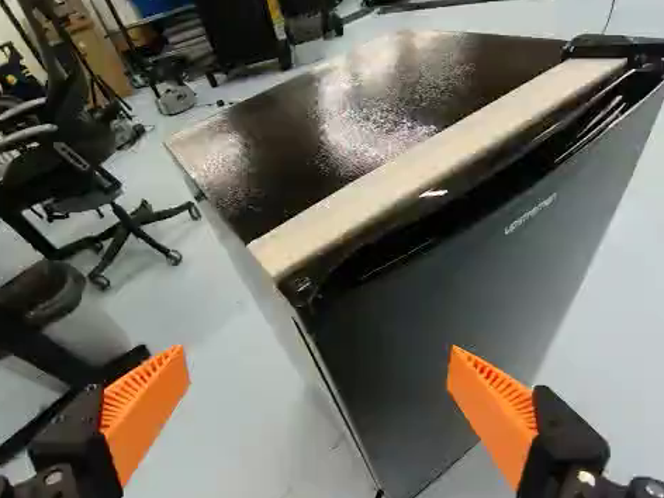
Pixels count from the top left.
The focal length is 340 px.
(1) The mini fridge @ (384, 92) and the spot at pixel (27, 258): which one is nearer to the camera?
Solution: mini fridge @ (384, 92)
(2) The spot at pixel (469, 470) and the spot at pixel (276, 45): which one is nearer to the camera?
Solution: spot at pixel (469, 470)
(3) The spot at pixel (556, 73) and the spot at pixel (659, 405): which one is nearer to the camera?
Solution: spot at pixel (556, 73)
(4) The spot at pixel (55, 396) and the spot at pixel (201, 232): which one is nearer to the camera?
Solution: spot at pixel (55, 396)
